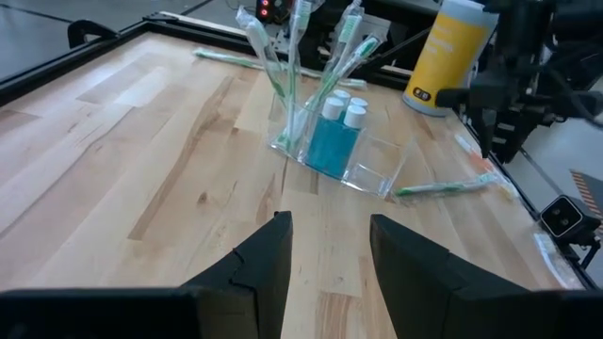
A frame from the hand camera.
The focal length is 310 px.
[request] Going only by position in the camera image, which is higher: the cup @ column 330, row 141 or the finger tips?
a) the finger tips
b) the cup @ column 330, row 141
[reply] b
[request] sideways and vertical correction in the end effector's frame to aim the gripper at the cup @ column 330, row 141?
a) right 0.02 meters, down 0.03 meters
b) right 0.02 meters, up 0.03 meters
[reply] a
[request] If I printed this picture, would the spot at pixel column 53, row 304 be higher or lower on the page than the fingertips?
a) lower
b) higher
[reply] a
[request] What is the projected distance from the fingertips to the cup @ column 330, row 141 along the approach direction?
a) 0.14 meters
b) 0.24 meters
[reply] b
